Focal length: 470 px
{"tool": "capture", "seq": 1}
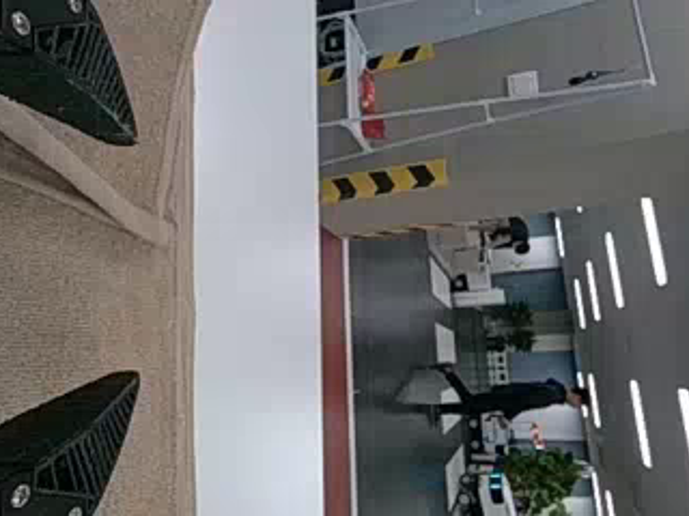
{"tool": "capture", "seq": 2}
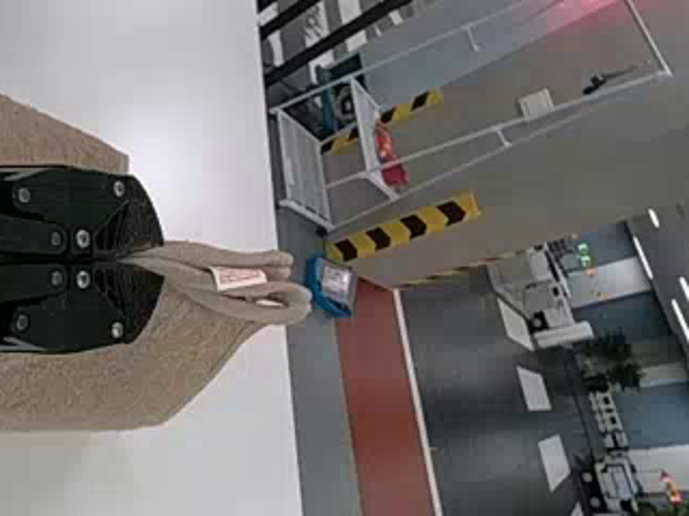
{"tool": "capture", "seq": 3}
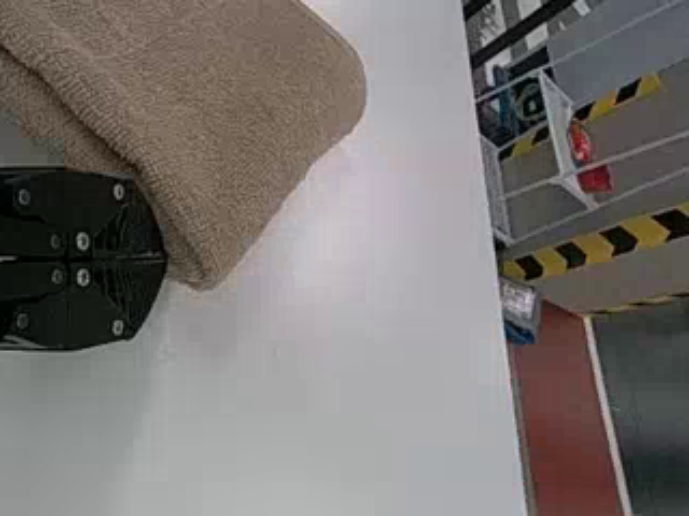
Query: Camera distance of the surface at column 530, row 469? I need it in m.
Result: 1.958 m.
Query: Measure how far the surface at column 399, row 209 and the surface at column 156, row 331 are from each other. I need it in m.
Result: Approximately 0.216 m.
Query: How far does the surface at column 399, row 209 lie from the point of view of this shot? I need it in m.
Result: Estimated at 0.364 m.
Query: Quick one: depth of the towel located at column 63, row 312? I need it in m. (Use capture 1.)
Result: Roughly 0.210 m from the viewpoint.
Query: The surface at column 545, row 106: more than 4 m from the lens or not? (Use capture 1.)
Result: no
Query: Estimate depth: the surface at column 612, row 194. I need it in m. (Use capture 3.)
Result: About 1.896 m.
